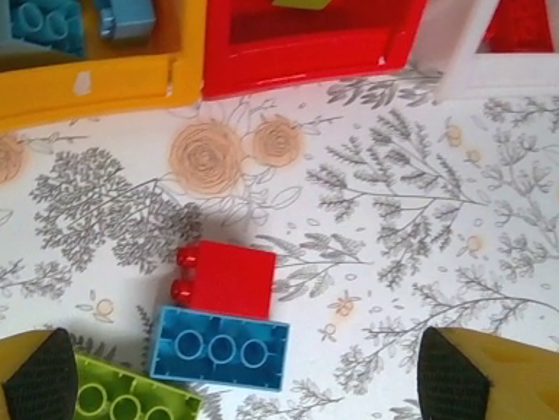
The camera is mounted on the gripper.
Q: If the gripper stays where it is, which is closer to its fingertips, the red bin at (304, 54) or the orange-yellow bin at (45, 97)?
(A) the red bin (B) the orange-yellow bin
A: B
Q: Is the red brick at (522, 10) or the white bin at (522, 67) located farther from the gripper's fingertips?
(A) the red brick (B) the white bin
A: A
